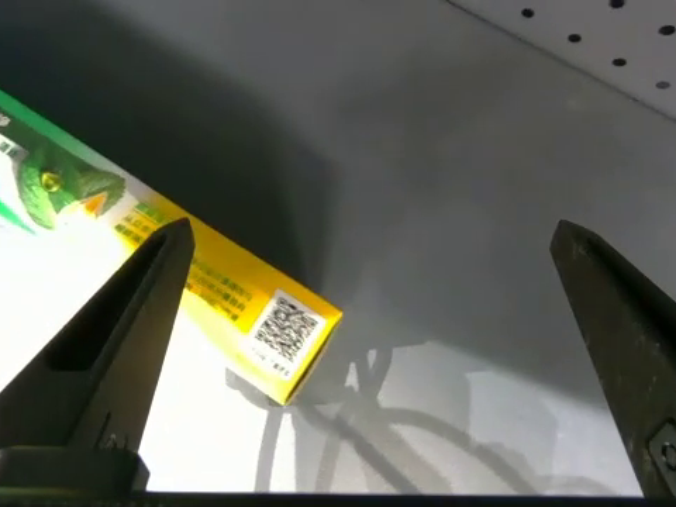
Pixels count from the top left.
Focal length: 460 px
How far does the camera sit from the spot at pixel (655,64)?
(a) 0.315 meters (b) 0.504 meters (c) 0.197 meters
(c) 0.197 meters

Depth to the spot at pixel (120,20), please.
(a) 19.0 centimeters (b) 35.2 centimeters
(a) 19.0 centimeters

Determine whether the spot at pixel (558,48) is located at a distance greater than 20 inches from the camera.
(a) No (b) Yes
(a) No

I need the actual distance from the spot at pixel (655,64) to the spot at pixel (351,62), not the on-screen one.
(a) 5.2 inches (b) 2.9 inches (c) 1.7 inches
(a) 5.2 inches

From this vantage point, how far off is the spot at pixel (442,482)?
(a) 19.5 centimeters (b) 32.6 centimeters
(a) 19.5 centimeters

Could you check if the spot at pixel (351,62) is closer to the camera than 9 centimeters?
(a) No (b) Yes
(a) No

